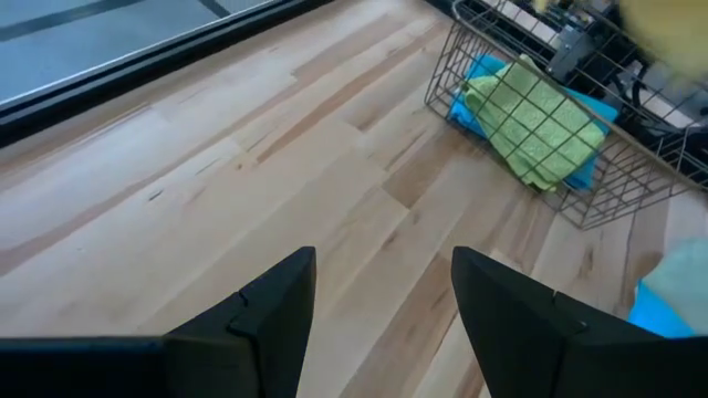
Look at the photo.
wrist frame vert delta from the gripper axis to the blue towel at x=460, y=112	0.01 metres up
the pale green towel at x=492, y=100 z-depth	0.40 metres
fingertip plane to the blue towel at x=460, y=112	0.35 metres
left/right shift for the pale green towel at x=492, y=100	0.14 metres to the right
